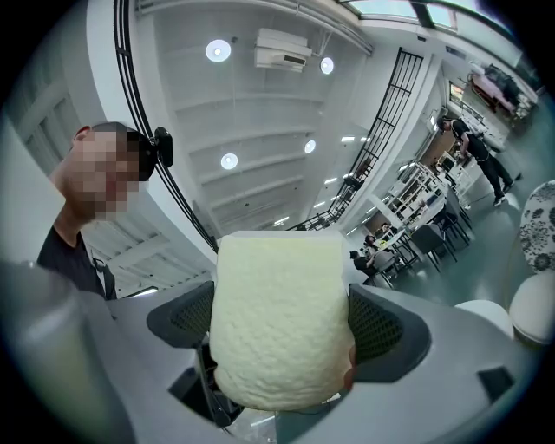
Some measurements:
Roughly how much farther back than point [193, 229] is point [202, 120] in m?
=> 1.2
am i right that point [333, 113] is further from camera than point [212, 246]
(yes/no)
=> Yes.
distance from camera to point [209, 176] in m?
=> 4.6
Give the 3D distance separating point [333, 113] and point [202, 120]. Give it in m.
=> 5.1
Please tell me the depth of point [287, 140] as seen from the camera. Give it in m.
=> 5.1
